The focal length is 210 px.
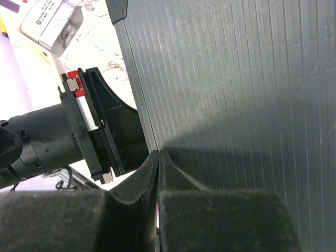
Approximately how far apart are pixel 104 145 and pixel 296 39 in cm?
15.3

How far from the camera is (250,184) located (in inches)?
4.36

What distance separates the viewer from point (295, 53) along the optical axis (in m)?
0.074

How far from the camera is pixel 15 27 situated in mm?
510

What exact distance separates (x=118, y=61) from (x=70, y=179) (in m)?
0.445

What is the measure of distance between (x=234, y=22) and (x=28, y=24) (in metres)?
0.144

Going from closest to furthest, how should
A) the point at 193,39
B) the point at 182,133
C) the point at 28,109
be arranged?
the point at 193,39 → the point at 182,133 → the point at 28,109

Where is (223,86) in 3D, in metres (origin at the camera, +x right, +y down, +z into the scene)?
(0.026, -0.020, 0.100)

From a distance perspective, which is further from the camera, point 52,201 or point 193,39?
point 193,39

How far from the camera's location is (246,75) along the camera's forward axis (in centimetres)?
9.1

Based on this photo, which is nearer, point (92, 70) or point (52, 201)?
point (52, 201)

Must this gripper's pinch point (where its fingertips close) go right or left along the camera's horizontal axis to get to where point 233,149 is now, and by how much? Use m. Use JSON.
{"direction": "right", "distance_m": 0.040}

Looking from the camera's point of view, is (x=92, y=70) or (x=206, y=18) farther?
(x=92, y=70)

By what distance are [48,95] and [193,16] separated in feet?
1.790

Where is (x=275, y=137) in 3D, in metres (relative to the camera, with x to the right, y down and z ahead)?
(0.048, 0.005, 0.093)

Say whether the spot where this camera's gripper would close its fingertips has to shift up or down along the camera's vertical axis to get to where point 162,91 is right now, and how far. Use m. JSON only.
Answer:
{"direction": "up", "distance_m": 0.042}

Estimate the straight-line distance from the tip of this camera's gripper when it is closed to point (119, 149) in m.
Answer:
0.054

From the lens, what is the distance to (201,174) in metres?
0.132

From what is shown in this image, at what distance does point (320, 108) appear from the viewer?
7.6 centimetres

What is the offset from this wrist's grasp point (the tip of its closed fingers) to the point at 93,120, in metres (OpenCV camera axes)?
(-0.056, -0.025, 0.016)

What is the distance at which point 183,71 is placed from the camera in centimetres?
11.3

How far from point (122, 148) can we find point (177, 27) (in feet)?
0.390

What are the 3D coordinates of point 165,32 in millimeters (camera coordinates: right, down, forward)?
(-2, -52, 112)

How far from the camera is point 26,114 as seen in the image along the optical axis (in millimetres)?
173

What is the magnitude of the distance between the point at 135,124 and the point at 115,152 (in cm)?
3.3

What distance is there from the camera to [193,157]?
0.433ft

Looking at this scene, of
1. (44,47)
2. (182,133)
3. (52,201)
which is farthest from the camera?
(44,47)
